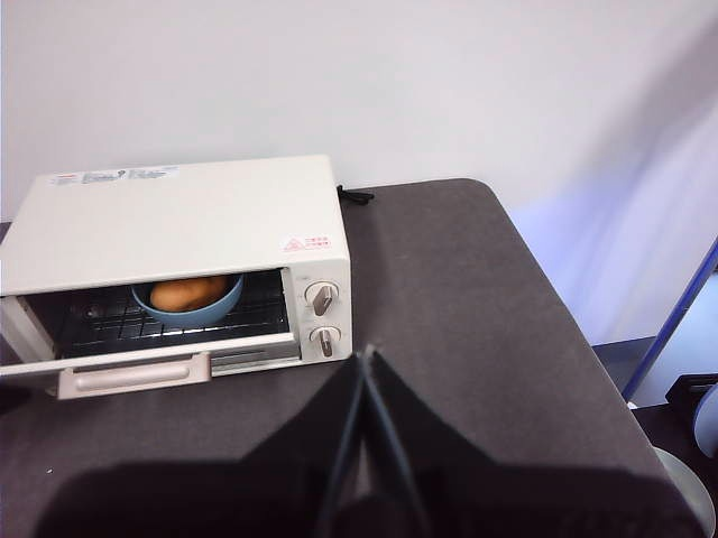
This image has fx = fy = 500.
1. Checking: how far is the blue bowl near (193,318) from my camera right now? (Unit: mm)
Roughly 552 mm.
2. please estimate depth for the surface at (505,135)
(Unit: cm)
Roughly 93.8 cm.
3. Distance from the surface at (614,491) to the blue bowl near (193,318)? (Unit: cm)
Roughly 54.2 cm.
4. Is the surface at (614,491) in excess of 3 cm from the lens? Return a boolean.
True
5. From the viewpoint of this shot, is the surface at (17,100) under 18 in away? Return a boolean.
False
